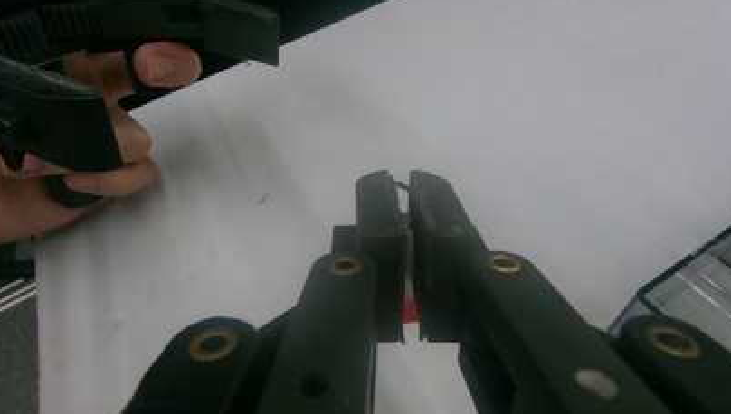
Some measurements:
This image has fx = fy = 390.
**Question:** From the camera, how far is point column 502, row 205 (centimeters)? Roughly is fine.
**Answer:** Around 20 cm.

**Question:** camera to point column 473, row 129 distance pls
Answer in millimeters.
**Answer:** 235 mm or so.

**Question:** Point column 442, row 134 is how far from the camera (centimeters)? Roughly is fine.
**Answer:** About 24 cm.

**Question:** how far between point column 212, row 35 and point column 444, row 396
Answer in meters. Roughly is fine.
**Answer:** ~0.19 m

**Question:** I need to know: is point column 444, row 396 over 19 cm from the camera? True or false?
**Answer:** False

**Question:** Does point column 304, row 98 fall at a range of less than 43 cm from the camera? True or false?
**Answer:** True

